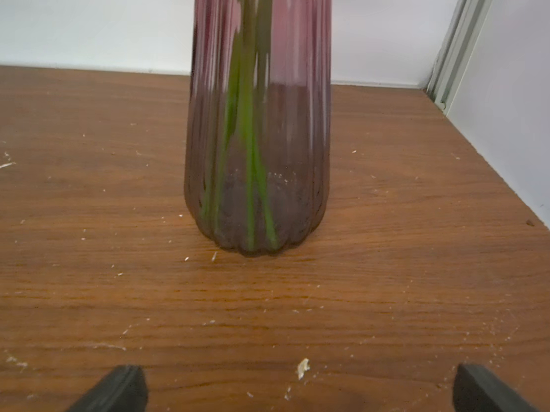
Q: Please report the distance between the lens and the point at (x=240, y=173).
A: ~7.8 inches
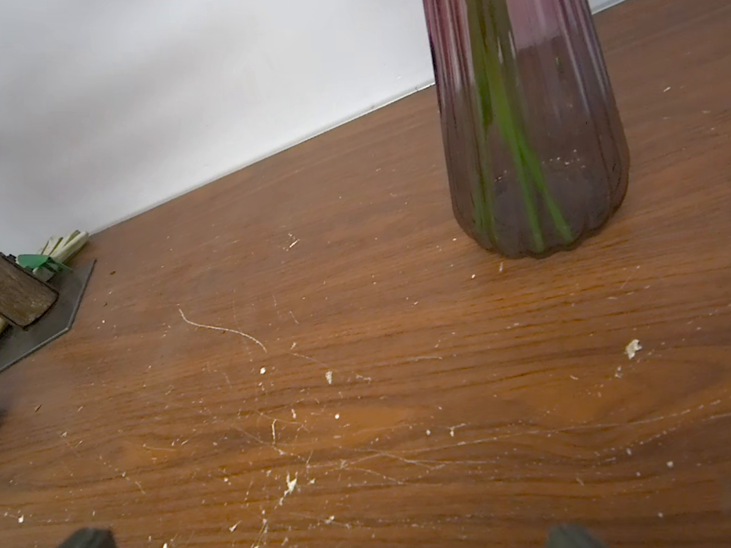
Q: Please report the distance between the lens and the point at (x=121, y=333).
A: ~18.1 inches
